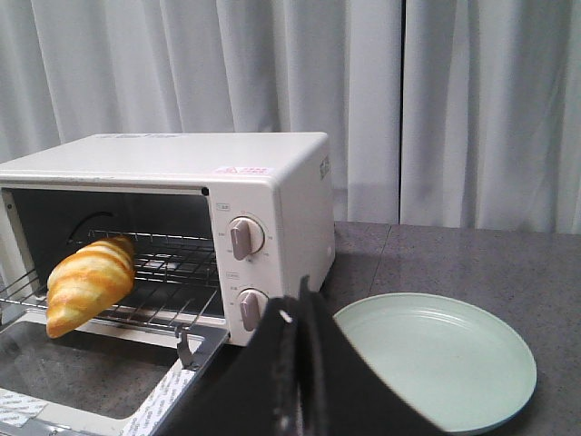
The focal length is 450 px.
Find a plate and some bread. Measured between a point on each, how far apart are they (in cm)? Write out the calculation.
Plate: at (455, 361), depth ≈ 44.2 cm
Bread: at (95, 276), depth ≈ 43.4 cm
Offset across the image ≈ 35.9 cm
Depth offset = 44.2 - 43.4 = 0.8 cm
Straight-line distance = √(offset across the image² + depth offset²) = √(35.9² + 0.8²) = 35.9 cm
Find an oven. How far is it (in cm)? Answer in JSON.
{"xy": [224, 213], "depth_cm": 39.9}
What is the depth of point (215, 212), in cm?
40.1
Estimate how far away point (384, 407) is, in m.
0.067
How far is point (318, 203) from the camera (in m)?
0.515
